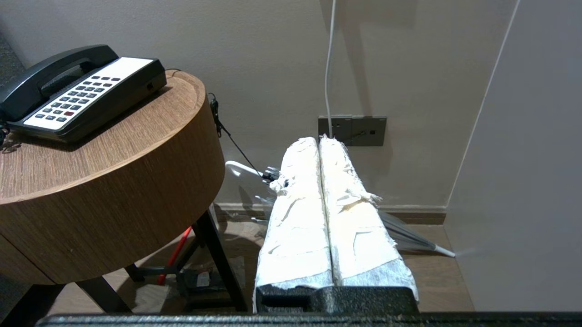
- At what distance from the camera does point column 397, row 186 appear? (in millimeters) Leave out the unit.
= 899
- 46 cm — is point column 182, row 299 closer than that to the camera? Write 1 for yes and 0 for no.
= 0
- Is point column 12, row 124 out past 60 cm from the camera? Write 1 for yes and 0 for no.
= 0
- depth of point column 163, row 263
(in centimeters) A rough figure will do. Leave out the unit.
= 92
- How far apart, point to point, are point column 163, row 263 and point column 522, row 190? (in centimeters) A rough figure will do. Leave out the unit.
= 96
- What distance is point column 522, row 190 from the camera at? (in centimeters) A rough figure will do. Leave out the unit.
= 55
